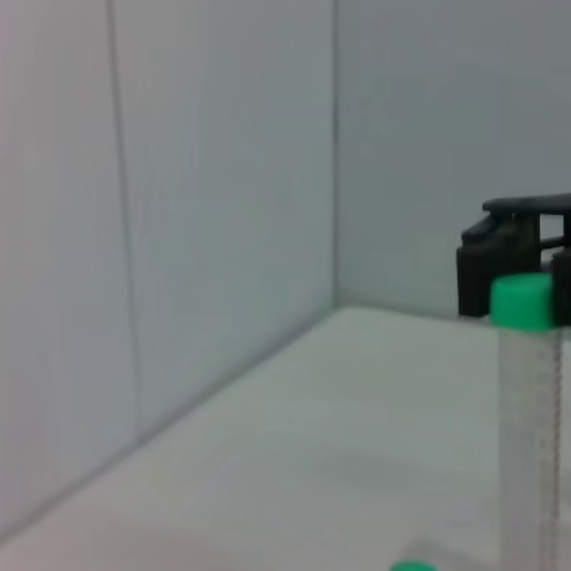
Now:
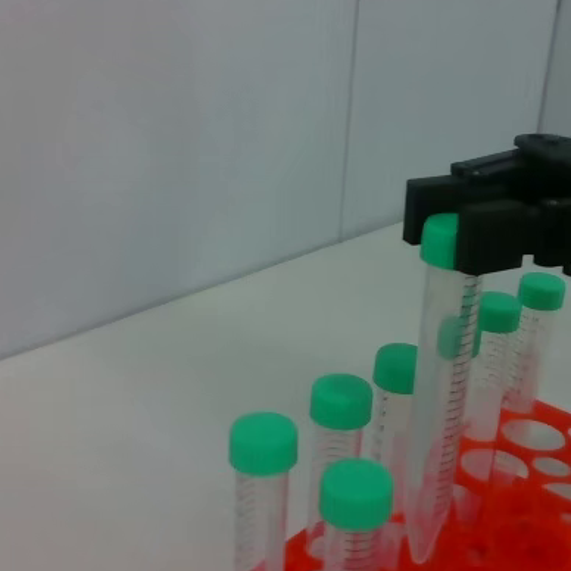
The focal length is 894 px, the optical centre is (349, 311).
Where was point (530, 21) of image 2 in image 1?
[312, 159]
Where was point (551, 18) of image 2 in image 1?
[332, 152]
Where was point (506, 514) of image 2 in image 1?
out of view
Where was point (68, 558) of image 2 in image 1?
out of view
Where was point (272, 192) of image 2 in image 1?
[51, 414]
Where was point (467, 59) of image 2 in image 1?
[254, 212]
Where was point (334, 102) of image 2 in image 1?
[113, 293]
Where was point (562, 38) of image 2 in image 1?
[346, 170]
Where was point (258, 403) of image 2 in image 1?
out of view
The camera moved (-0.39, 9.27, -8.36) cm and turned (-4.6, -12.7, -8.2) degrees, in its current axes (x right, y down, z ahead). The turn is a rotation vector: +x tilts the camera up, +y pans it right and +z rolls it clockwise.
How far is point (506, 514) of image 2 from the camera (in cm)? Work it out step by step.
Match in image 1: out of view, so can't triangulate
Depth by eye ≈ 35.5 cm
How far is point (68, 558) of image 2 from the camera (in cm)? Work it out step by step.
Match in image 1: out of view, so can't triangulate
Depth by eye ≈ 38.9 cm
